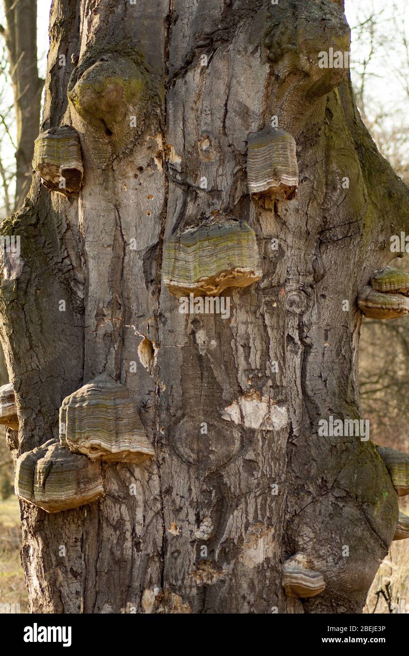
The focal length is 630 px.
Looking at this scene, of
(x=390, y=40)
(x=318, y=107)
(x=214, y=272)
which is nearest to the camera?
(x=214, y=272)

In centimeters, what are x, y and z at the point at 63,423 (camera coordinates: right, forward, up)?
(-54, 241, -36)

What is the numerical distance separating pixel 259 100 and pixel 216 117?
19 cm

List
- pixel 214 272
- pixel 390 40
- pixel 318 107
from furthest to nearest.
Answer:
1. pixel 390 40
2. pixel 318 107
3. pixel 214 272

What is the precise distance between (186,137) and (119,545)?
5.39 feet

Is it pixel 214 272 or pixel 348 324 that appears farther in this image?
pixel 348 324

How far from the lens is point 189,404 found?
2459 mm

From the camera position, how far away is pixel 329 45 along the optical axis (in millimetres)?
2418

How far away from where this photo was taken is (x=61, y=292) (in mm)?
2732

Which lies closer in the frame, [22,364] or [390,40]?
[22,364]

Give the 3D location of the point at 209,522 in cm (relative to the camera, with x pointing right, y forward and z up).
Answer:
(2, 241, -75)

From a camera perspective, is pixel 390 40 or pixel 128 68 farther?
pixel 390 40

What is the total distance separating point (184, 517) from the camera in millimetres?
2422

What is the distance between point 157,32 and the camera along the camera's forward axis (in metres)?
2.62

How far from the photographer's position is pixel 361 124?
3217 mm

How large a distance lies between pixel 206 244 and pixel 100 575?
135 centimetres

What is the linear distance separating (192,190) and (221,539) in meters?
1.37

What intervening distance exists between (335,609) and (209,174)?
183 centimetres

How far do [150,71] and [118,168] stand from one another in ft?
1.38

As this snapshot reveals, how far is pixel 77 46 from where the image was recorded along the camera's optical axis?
2.95 m

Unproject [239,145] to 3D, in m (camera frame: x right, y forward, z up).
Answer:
(0.14, 2.53, 0.73)

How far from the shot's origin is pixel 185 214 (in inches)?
98.3

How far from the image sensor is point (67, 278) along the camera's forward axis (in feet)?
8.97
